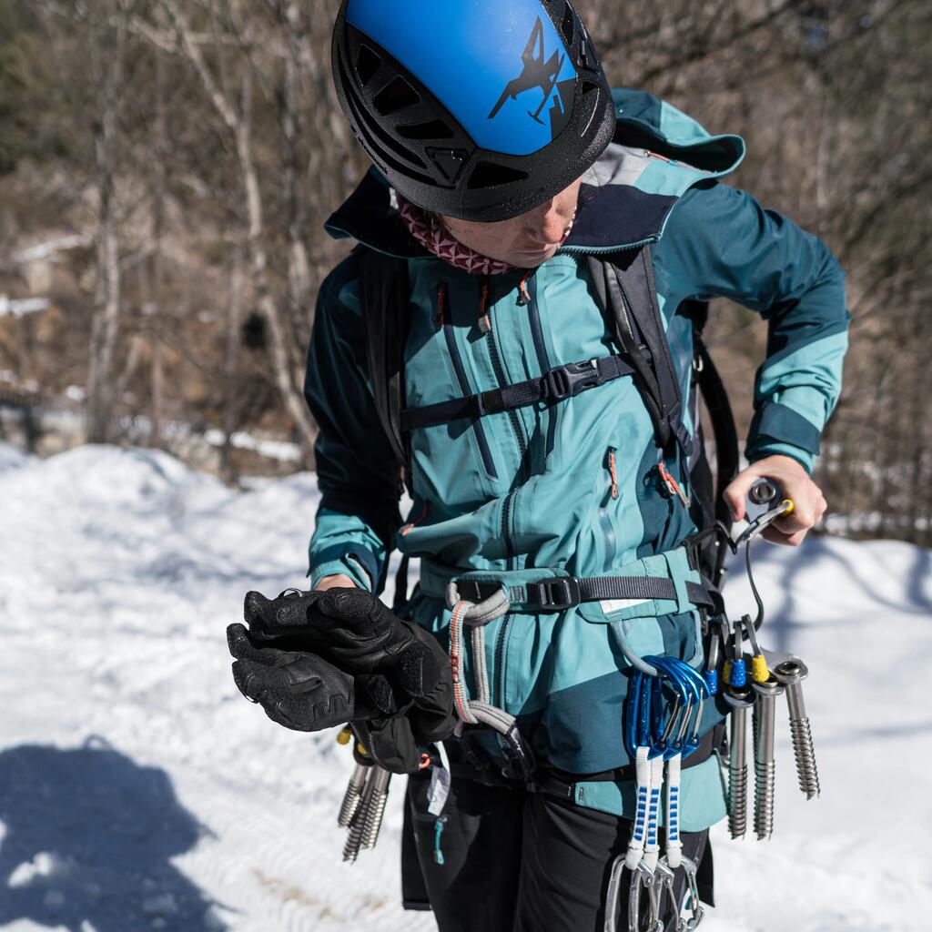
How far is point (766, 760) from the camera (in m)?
1.561
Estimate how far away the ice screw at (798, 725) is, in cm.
160.3
